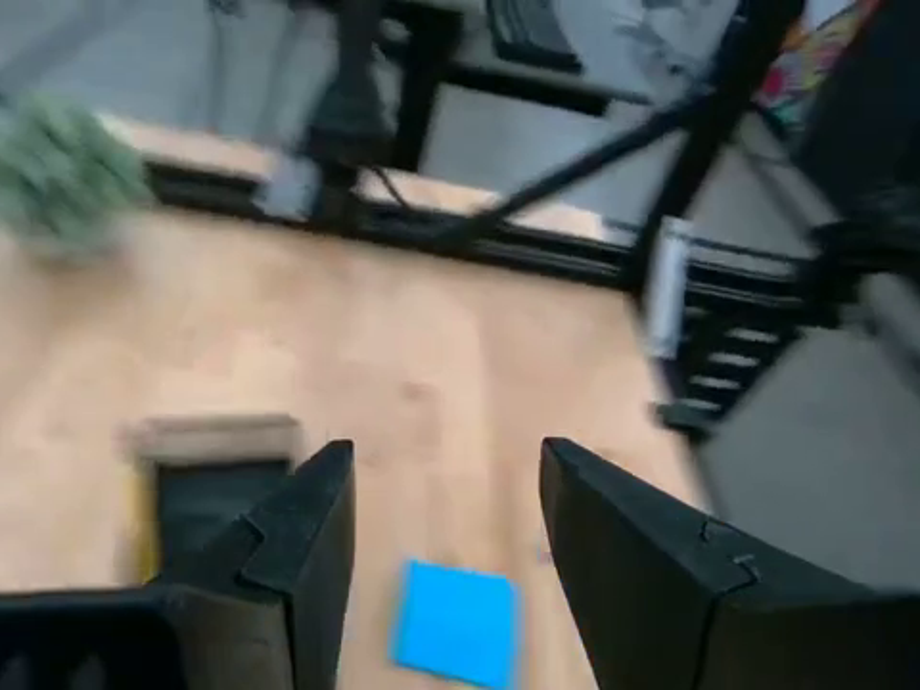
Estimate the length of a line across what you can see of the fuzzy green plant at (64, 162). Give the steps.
Real size ≈ 11.8 cm
Opposite edges: (10, 228), (98, 123)
Apparent size = √((98 − 10)² + (228 − 123)²) = 137 px
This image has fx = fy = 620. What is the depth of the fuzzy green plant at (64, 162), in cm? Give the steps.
Depth = focal length × real size ÷ apparent size = 620 × 11.8 ÷ 137 = 53.4 cm
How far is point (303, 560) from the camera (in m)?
0.06
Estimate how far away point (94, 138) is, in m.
0.54
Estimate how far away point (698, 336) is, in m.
0.77
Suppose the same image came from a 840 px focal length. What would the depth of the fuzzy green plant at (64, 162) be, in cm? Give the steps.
Depth = focal length × real size ÷ apparent size = 840 × 11.8 ÷ 137 = 72.4 cm
